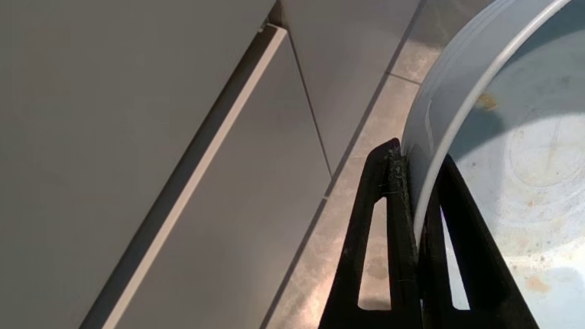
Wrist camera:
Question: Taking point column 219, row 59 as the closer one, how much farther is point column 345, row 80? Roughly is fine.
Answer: 250 millimeters

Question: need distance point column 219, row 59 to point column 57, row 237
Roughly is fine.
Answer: 137 millimeters

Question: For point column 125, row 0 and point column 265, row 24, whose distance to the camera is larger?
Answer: Point column 265, row 24

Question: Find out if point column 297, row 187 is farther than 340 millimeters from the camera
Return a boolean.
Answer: True

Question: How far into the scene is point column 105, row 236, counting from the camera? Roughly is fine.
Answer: 281 millimeters

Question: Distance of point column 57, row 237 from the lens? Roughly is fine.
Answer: 251 millimeters

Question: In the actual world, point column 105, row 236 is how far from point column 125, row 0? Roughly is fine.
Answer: 123 millimeters

